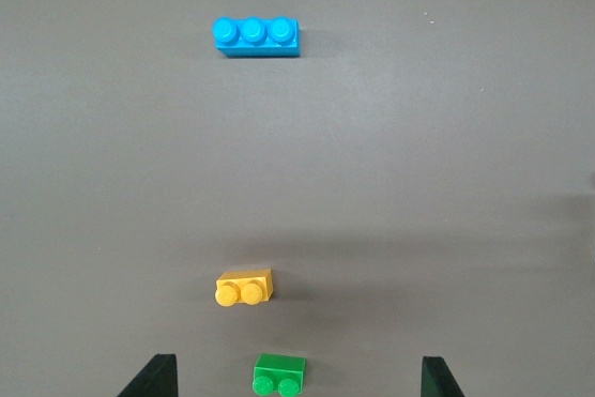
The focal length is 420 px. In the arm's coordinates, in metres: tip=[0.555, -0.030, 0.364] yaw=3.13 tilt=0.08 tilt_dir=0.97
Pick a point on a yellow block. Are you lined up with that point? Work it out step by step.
Yellow block: pixel (249, 287)
Spot straight below the gripper: (333, 212)
Offset right in the image: about -0.098 m
Offset up in the image: about -0.081 m
Image right, in the arm's axes = (cos(yaw), sin(yaw)) = (cos(3.13), sin(3.13)) = (-1.000, 0.012)
Image up, in the arm's axes = (-sin(yaw), cos(yaw)) = (-0.012, -1.000)
Move = offset right * image right + offset up * image up = -0.098 * (-1.000, 0.012) + (-0.081) * (-0.012, -1.000) = (0.099, 0.080) m
Goal = tip + move = (0.555, -0.030) + (0.099, 0.080) = (0.654, 0.050) m
Length of the move = sqrt(0.099^2 + 0.080^2) = 0.127 m
Lined up (within 0.02 m)? 0.127 >= 0.02, so no
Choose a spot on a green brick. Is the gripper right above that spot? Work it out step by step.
Green brick: pixel (277, 372)
Spot straight below the gripper: (333, 212)
Offset right in the image: about -0.072 m
Offset up in the image: about -0.199 m
Image right, in the arm's axes = (cos(yaw), sin(yaw)) = (cos(3.13), sin(3.13)) = (-1.000, 0.012)
Image up, in the arm's axes = (-sin(yaw), cos(yaw)) = (-0.012, -1.000)
Move = offset right * image right + offset up * image up = -0.072 * (-1.000, 0.012) + (-0.199) * (-0.012, -1.000) = (0.074, 0.198) m
Goal = tip + move = (0.555, -0.030) + (0.074, 0.198) = (0.629, 0.168) m
Length of the move = sqrt(0.074^2 + 0.198^2) = 0.211 m
Lined up (within 0.02 m)? 0.211 >= 0.02, so no
